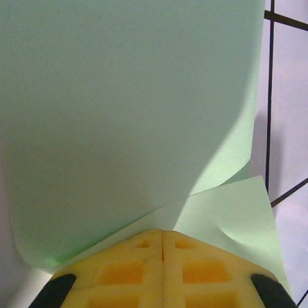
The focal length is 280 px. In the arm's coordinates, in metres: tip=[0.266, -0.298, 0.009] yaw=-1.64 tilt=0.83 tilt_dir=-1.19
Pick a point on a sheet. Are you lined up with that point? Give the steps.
Sheet: at (120, 98)
Going straight down, the gripper lands at: (154, 242)
Gap right in the picture ≈ -0.013 m
Gap up in the picture ≈ 0.048 m
Picture right, in the arm's axes = (cos(yaw), sin(yaw)) = (cos(-1.64), sin(-1.64)) = (-0.069, -0.998)
Picture up, in the arm's axes = (-sin(yaw), cos(yaw)) = (0.998, -0.069)
Move = gap right × picture right + gap up × picture up = -0.013 × (-0.069, -0.998) + 0.048 × (0.998, -0.069) = (0.049, 0.010) m
New position = tip + move = (0.266, -0.298) + (0.049, 0.010) = (0.315, -0.288) m
Distance to move = √(0.049² + 0.010²) = 0.050 m
Lined up (within 0.02 m)? 0.050 ≥ 0.02, so no
